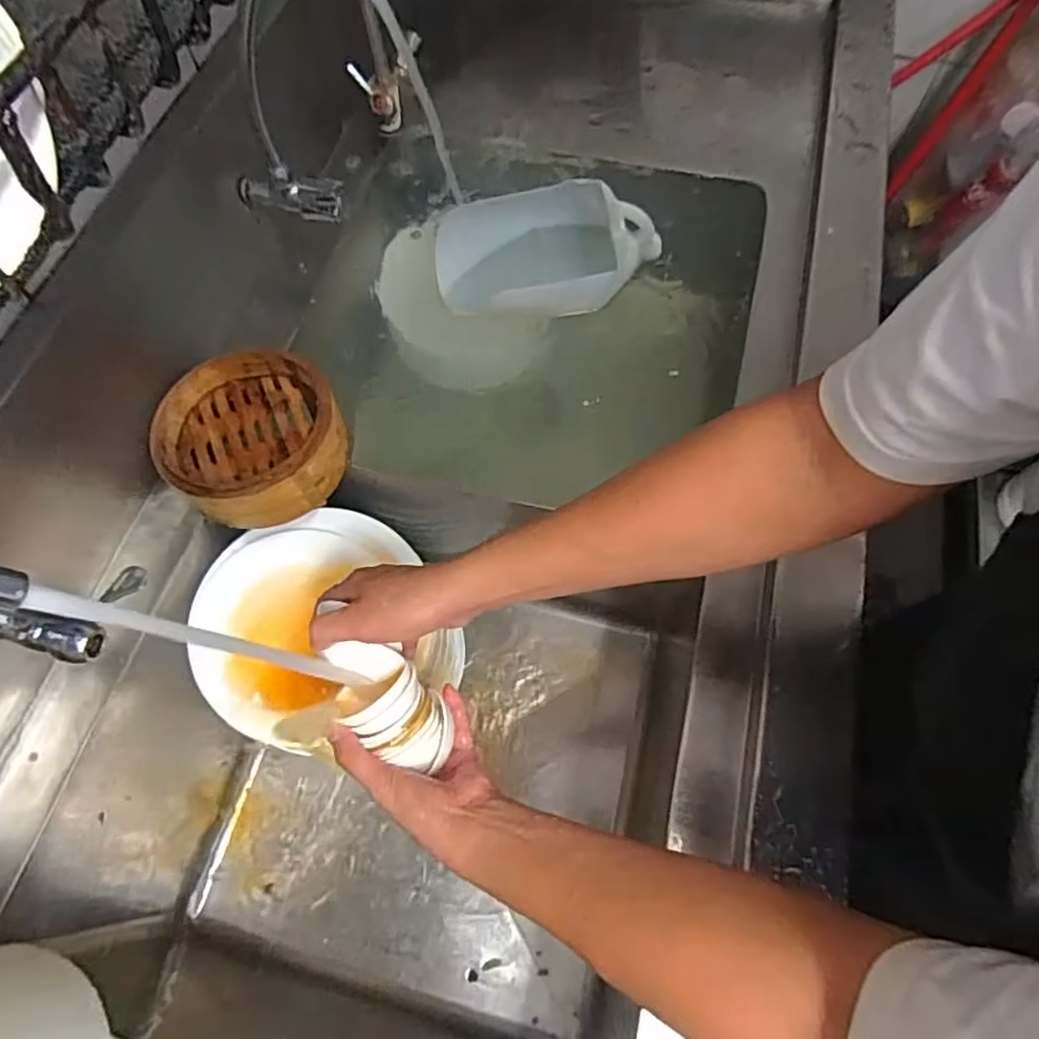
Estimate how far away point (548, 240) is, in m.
0.678
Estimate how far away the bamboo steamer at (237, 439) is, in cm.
62.8
